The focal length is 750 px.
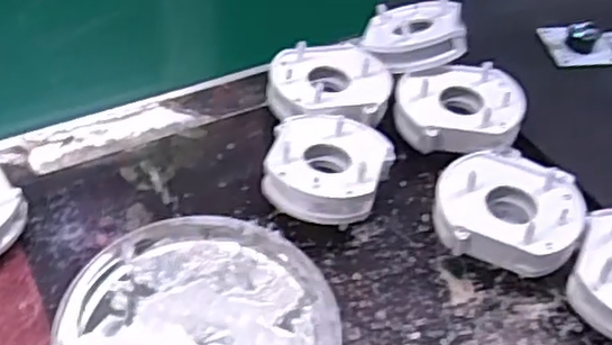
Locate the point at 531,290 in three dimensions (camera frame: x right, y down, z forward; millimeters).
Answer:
(115, 60, 392)

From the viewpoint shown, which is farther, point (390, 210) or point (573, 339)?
point (390, 210)

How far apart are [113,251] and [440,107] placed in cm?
20.2

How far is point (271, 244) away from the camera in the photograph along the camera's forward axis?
390 millimetres

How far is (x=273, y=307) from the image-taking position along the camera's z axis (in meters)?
0.371

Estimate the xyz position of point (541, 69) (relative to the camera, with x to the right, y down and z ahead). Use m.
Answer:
(0.160, -0.071, 0.515)

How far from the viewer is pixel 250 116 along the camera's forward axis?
1.507 feet

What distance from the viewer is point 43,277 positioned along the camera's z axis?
373 millimetres

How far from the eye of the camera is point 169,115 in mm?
462

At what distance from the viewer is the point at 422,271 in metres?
0.395

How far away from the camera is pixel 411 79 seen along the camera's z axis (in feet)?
1.478

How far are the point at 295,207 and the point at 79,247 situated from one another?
0.115 meters

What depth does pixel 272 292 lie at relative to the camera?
376 mm

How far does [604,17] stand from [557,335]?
27.2cm

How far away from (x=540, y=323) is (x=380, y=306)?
0.079m

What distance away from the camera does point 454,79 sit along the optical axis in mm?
456

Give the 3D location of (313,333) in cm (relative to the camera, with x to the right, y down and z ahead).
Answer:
(0.4, 7.7, 36.2)

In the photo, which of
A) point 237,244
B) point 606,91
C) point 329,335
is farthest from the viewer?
point 606,91

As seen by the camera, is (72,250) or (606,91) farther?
(606,91)

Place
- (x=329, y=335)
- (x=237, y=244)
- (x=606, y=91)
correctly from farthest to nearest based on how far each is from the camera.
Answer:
1. (x=606, y=91)
2. (x=237, y=244)
3. (x=329, y=335)

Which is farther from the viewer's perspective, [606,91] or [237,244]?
[606,91]

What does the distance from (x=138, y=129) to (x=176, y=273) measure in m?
0.110

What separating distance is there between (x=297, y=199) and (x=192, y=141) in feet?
0.311
